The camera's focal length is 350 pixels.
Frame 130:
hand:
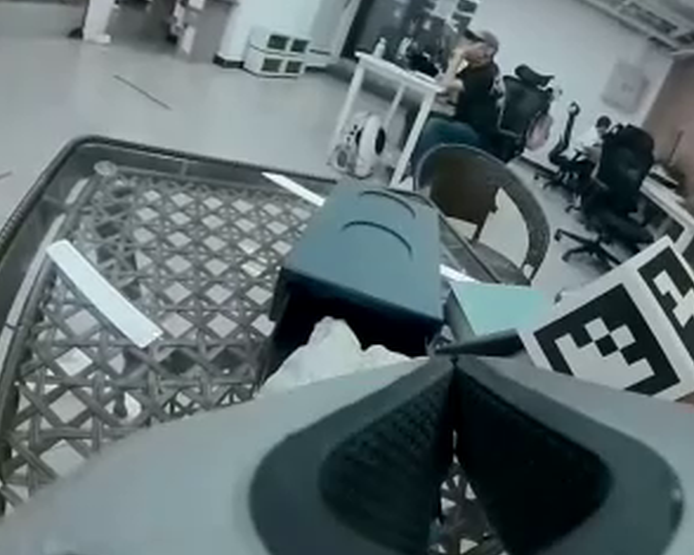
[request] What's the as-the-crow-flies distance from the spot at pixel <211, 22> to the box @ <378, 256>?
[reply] approx 4.02 meters
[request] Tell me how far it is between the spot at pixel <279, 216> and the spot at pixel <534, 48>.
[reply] About 4.71 meters apart.
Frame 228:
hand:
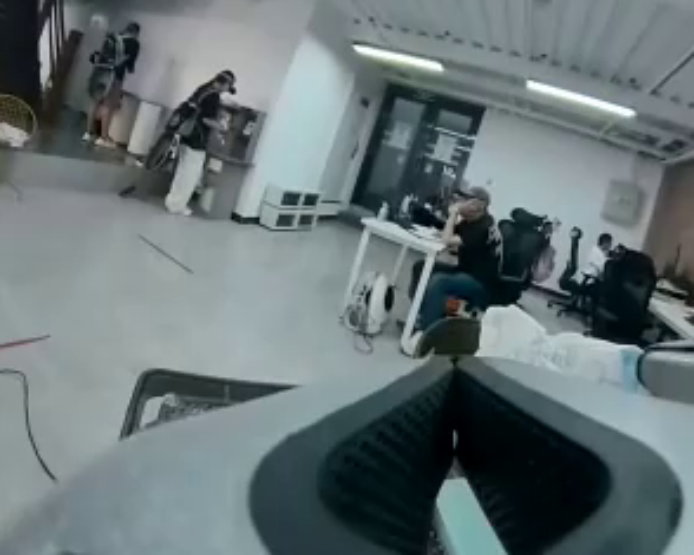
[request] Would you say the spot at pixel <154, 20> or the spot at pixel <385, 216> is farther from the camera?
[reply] I think the spot at pixel <154, 20>.
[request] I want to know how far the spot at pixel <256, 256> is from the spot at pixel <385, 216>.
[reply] It comes to 1.45 meters.
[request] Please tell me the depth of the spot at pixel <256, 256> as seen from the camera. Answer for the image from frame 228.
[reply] 3.52 meters or so.
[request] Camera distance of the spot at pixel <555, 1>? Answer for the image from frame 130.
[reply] Approximately 3.06 meters.
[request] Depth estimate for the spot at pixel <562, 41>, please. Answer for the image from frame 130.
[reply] Somewhere near 3.27 meters.
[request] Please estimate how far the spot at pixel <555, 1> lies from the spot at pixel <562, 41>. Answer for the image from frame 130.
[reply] roughly 0.56 meters
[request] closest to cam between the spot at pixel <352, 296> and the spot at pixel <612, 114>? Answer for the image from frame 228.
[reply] Pretty sure it's the spot at pixel <352, 296>.
